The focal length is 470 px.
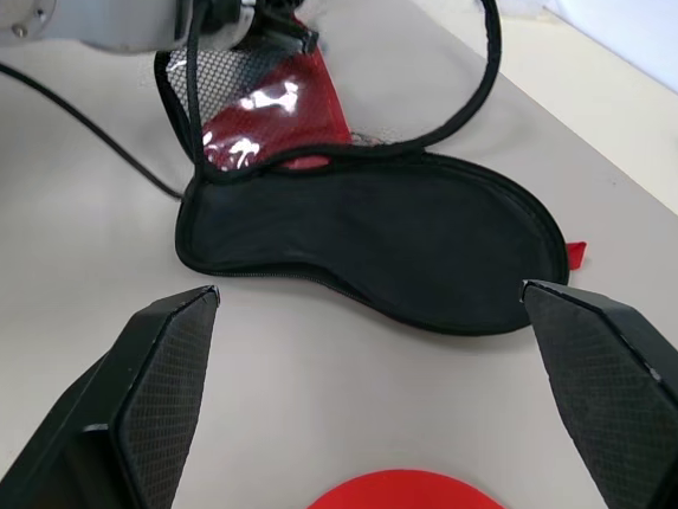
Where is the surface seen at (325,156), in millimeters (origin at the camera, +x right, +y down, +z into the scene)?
(-9, -68, 327)

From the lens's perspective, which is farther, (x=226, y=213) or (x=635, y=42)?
(x=635, y=42)

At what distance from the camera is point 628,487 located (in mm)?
71

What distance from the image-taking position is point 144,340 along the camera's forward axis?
71mm

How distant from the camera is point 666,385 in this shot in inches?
2.53

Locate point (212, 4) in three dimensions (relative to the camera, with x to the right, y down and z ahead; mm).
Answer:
(-64, -127, 234)

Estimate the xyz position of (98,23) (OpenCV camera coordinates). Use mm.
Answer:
(-105, -102, 200)

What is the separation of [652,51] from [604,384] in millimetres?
623

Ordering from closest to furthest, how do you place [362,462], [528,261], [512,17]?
[362,462] → [528,261] → [512,17]

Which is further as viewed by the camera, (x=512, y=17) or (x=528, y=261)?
(x=512, y=17)

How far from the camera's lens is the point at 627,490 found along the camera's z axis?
7.1 centimetres

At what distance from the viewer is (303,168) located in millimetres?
321

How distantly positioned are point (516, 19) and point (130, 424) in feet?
2.247

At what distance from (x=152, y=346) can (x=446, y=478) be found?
0.547 feet

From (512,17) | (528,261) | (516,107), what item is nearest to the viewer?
(528,261)

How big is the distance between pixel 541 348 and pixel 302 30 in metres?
0.281

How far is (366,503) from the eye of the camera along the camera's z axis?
188 millimetres

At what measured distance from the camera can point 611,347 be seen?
0.074 metres

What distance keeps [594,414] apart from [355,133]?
0.319m

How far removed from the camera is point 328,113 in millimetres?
341

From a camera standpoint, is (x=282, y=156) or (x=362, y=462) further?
(x=282, y=156)

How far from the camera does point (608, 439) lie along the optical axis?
2.95 inches
